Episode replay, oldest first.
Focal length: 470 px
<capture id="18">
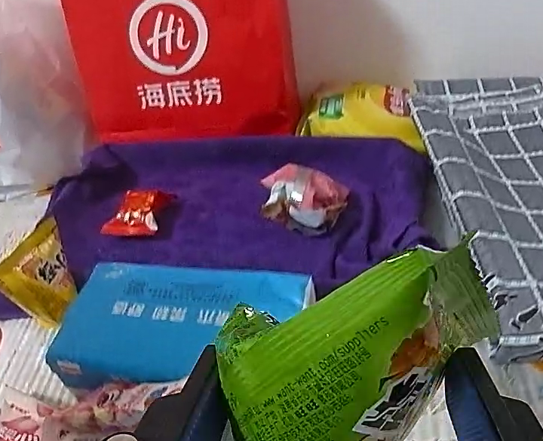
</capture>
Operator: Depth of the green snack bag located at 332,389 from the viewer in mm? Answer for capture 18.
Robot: 80
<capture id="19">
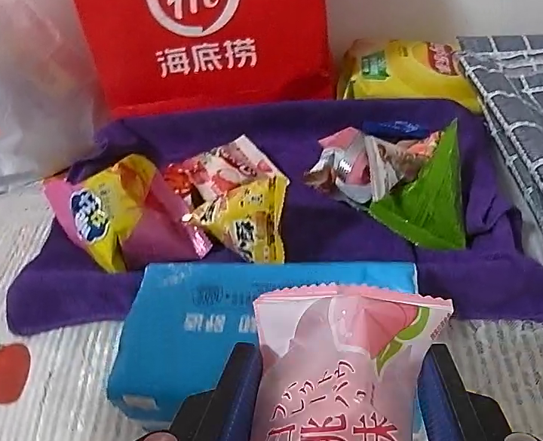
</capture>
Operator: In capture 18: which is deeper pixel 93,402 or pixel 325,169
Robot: pixel 325,169
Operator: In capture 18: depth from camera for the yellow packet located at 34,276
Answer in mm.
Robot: 301
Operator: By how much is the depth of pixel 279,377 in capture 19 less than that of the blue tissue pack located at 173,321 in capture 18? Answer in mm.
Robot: 154
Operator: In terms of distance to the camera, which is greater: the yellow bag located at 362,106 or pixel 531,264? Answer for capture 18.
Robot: yellow bag located at 362,106
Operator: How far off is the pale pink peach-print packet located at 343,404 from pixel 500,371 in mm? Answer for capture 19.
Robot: 193
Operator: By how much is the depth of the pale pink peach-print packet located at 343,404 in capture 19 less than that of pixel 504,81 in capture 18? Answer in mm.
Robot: 370
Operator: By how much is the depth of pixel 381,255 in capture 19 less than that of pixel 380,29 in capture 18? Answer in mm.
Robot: 197
